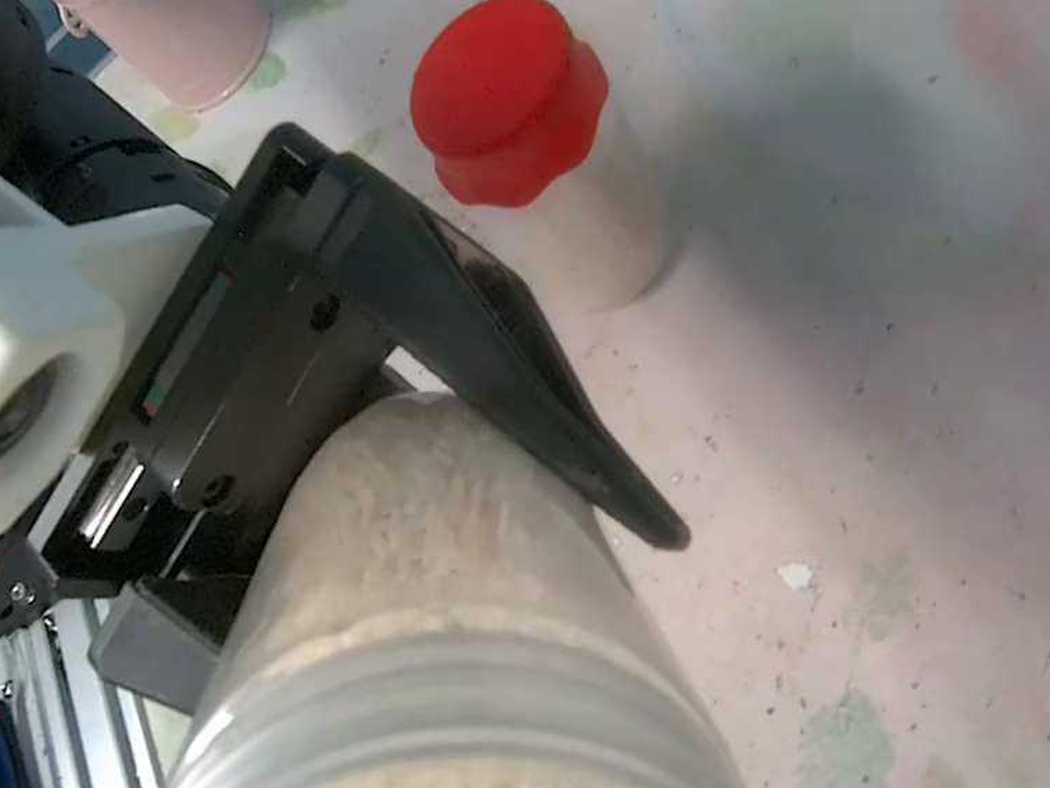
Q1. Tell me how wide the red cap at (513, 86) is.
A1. 62 millimetres

